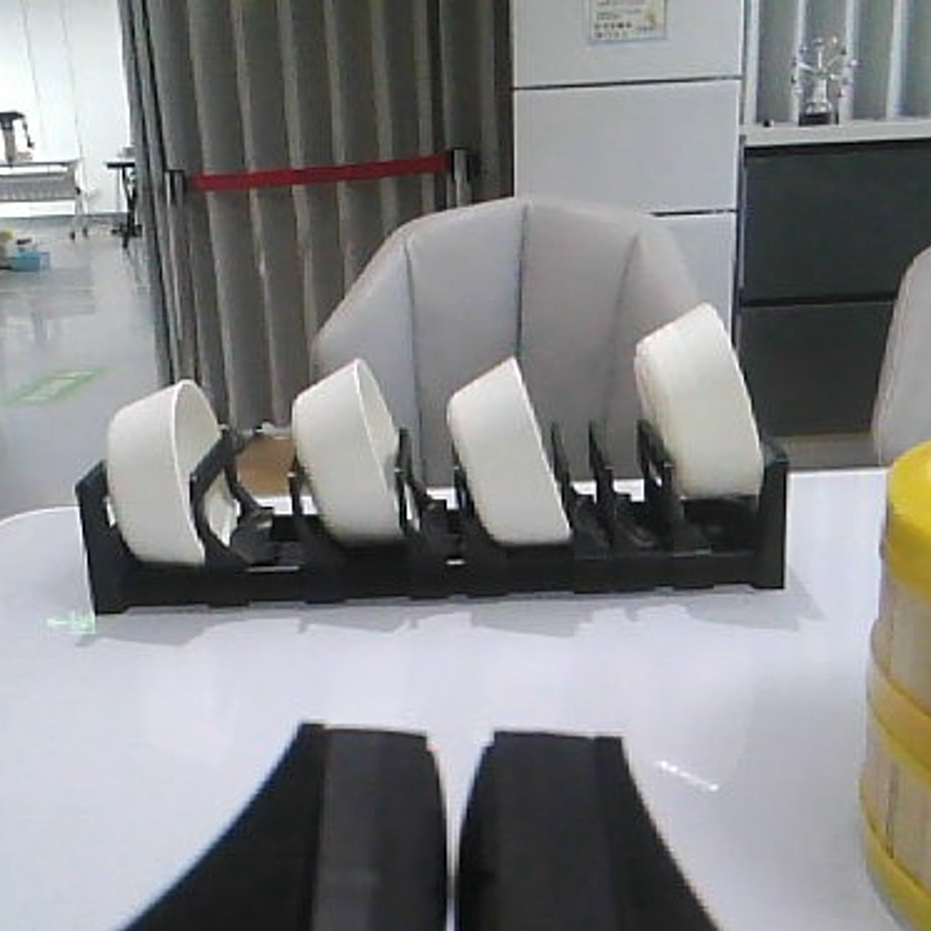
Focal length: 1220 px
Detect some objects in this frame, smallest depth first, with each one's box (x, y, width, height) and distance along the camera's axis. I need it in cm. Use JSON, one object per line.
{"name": "white cup", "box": [634, 305, 130, 194], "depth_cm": 69.1}
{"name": "white cup", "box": [447, 357, 125, 190], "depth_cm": 69.8}
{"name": "white cup", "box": [105, 379, 135, 188], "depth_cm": 70.1}
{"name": "white cup", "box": [290, 359, 112, 185], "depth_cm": 71.0}
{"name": "black dish rack", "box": [75, 422, 714, 192], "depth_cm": 73.7}
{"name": "light gray chair", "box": [312, 197, 387, 287], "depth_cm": 154.6}

